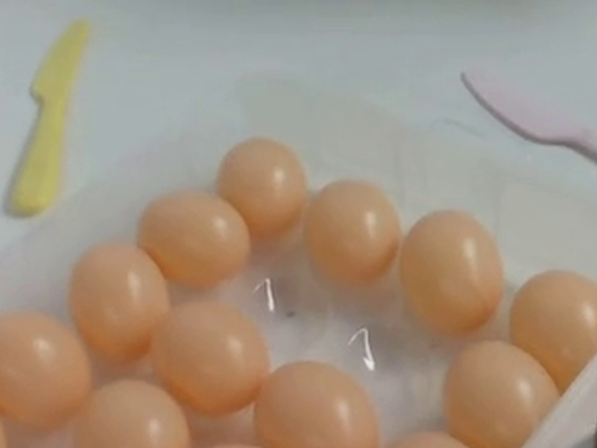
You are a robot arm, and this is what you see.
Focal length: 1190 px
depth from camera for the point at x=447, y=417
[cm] 44.6 cm
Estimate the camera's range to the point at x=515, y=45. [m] 0.678 m
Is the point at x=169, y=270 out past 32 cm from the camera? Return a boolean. True
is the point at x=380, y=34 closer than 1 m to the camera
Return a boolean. True
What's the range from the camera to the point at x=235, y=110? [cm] 60.9 cm
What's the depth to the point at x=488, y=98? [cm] 64.1 cm
